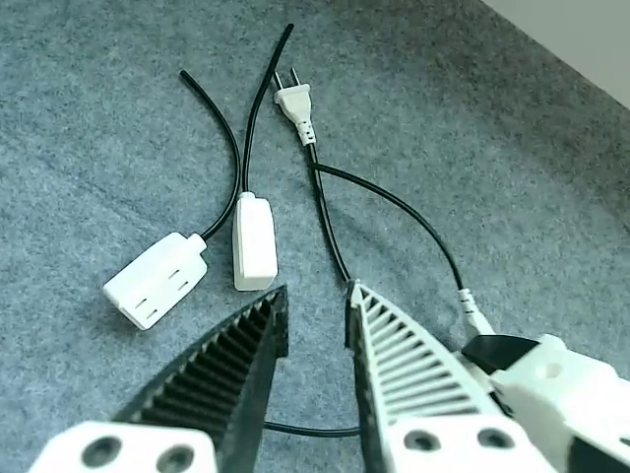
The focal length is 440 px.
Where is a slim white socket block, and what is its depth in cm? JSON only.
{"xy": [253, 241], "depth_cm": 24.6}
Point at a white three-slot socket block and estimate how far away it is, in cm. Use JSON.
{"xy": [152, 285], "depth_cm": 23.1}
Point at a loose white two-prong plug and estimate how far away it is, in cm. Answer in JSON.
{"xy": [292, 98], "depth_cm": 29.0}
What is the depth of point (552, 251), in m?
0.336
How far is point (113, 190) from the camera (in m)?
0.261
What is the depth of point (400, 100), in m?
0.325
